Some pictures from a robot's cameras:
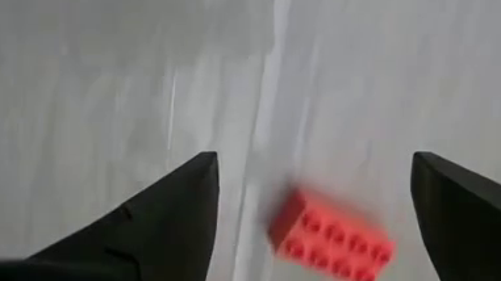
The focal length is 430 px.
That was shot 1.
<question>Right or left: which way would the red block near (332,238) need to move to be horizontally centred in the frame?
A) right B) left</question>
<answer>B</answer>
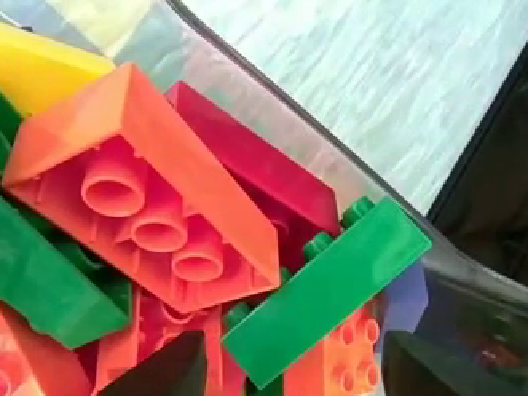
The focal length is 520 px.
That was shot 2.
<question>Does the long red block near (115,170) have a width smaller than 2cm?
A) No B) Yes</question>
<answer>A</answer>
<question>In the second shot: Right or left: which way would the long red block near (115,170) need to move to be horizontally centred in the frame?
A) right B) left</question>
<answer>A</answer>
